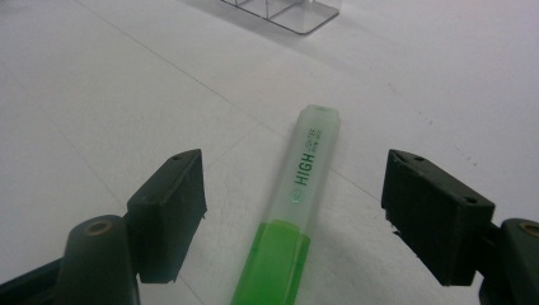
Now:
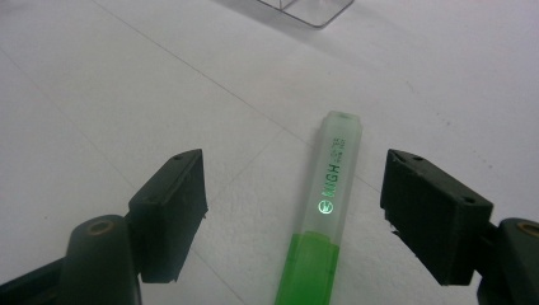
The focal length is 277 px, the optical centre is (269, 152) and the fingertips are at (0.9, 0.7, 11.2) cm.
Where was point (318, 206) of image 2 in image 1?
[288, 194]
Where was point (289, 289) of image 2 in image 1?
[248, 280]
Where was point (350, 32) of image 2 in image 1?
[334, 40]
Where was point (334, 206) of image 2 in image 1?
[306, 195]
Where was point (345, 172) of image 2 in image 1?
[320, 162]
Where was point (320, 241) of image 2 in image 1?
[288, 230]
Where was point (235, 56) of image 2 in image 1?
[219, 58]
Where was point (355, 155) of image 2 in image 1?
[332, 147]
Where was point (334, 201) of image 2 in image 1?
[307, 190]
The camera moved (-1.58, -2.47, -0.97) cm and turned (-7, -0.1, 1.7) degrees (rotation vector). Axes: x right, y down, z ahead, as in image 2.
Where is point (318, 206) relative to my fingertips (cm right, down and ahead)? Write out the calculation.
In image 1: (288, 194)
Lens distortion: small
Without the rotation = (288, 194) rotated by (7, 0.1, -1.7) degrees = (289, 159)
Shift in y = 159 − 206 = -47 px
Pixels from centre = 159 − 152 = 7 px
Depth = (focal length × move down − pixels from centre × move ahead) / shift = (277 × (-2.47) − 7 × (-0.97)) / (-47) = (-684.19 − (-6.79)) / (-47) = -677.4 / (-47) = 14.4 cm
Right of the camera = (x − centre x) × depth / focal length = (318 − 269) × 14.4 / 277 = 2.5 cm
Down from the camera = (y − centre y) × depth / focal length = (206 − 152) × 14.4 / 277 = 2.8 cm
From the fingertips = (right, down, depth) − fingertips = (2.5, 2.8, 14.4) − (0.9, 0.7, 11.2) = (1.6, 2.1, 3.2) cm
Would the fingertips close on that exact spot? no
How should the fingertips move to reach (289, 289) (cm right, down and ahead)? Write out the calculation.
In image 1: (248, 280)
Lens distortion: small
Without the rotation = (248, 280) rotated by (7, 0.1, -1.7) degrees = (253, 241)
Shift in y = 241 − 289 = -48 px
Pixels from centre = 241 − 152 = 89 px
Depth = (focal length × move down − pixels from centre × move ahead) / shift = (277 × (-2.47) − 89 × (-0.97)) / (-48) = (-684.19 − (-86.33)) / (-48) = -597.86 / (-48) = 12.5 cm
Right of the camera = (x − centre x) × depth / focal length = (289 − 269) × 12.5 / 277 = 0.9 cm
Down from the camera = (y − centre y) × depth / focal length = (289 − 152) × 12.5 / 277 = 6.2 cm
From the fingertips = (right, down, depth) − fingertips = (0.9, 6.2, 12.5) − (0.9, 0.7, 11.2) = (0.0, 5.5, 1.3) cm
Would the fingertips close on that exact spot? no
